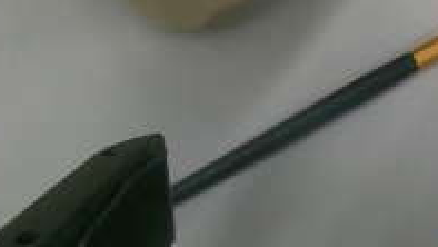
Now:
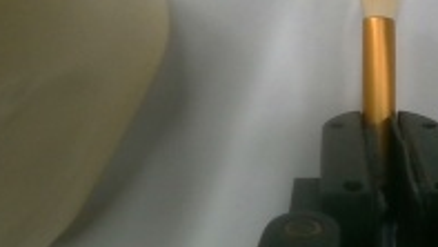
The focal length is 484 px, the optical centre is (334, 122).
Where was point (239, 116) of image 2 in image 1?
out of view
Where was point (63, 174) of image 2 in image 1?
out of view
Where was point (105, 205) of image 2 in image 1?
[256, 14]
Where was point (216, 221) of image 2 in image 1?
[325, 48]
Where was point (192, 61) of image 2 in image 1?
out of view
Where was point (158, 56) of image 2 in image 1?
out of view
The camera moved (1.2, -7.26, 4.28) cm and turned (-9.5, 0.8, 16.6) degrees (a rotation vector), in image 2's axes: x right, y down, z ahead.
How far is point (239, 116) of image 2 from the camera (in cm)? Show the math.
In image 1: out of view, so can't triangulate
Depth by eye ≈ 11.6 cm
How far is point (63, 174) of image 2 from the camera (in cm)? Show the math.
In image 1: out of view, so can't triangulate
Depth by eye ≈ 9.1 cm
